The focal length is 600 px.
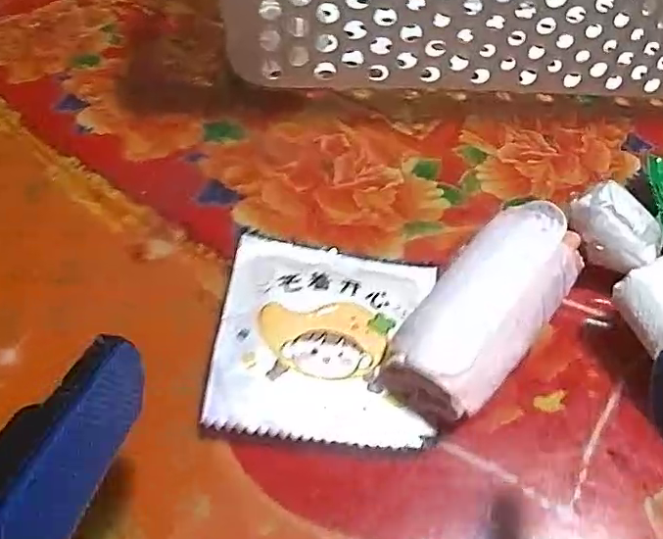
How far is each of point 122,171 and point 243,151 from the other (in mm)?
52

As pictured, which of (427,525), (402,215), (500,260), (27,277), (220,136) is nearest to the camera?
(427,525)

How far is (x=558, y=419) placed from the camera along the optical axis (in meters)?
0.174

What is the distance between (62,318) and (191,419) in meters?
0.059

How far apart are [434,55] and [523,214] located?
0.303 feet

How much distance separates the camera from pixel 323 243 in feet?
0.714

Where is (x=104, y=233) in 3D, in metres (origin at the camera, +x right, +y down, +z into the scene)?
(-0.086, -0.011, 0.215)

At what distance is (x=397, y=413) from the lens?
16.7 centimetres

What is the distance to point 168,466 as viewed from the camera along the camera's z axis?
6.41 inches

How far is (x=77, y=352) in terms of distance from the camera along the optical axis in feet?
0.602

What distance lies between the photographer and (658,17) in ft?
0.721

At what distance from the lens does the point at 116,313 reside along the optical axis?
0.638 feet

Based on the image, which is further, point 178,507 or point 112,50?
point 112,50

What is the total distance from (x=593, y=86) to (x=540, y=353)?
14.6cm

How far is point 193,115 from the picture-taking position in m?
0.262

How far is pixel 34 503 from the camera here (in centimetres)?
7.6

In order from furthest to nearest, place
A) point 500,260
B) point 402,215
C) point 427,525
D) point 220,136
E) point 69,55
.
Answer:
point 69,55 > point 220,136 > point 402,215 > point 500,260 > point 427,525

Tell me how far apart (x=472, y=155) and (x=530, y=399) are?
0.381ft

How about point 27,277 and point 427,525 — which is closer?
point 427,525

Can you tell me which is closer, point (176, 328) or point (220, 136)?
point (176, 328)

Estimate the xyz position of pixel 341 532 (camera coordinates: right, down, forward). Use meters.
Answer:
(0.001, 0.072, 0.153)

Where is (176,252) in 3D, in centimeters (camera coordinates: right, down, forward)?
(-5.6, -0.5, 21.2)

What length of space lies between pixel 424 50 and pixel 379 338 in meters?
0.129
